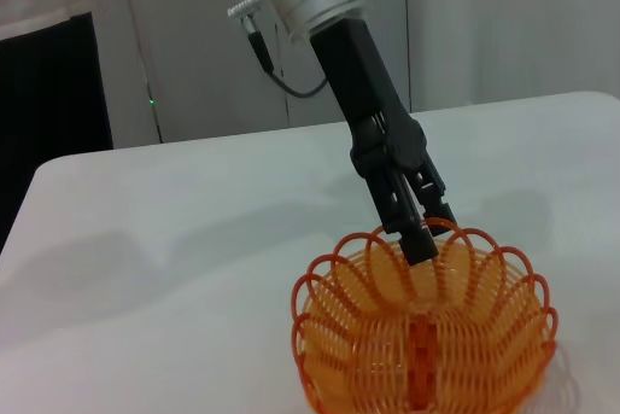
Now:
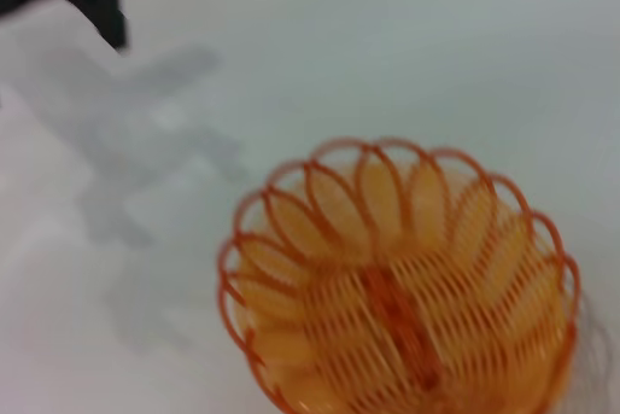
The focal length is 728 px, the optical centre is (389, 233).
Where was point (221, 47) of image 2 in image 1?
[350, 209]
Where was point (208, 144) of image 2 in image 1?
hidden
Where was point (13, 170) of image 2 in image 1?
[139, 284]
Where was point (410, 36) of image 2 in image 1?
[532, 233]
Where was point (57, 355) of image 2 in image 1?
out of view
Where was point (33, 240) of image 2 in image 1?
[142, 354]
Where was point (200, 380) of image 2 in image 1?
out of view
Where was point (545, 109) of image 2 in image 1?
out of view
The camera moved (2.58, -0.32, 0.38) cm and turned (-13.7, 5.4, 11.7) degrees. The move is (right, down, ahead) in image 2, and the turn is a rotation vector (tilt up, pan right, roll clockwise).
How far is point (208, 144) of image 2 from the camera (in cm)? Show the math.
In image 1: hidden, so can't triangulate
Depth by eye ≈ 48.7 cm
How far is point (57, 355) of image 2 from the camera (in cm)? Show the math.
In image 1: out of view, so can't triangulate
Depth by eye ≈ 36.9 cm
